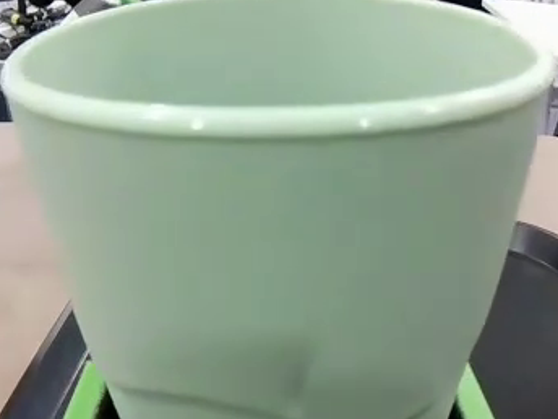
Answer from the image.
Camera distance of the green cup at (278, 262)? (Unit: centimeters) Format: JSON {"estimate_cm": 6.3}
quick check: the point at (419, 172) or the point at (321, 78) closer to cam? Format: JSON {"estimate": "point at (419, 172)"}
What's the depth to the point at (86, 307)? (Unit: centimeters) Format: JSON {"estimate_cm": 8.0}
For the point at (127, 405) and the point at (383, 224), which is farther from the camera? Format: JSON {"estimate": "point at (127, 405)"}
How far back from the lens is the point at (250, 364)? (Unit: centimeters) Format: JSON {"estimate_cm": 7.2}
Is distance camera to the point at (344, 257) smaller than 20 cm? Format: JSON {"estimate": true}
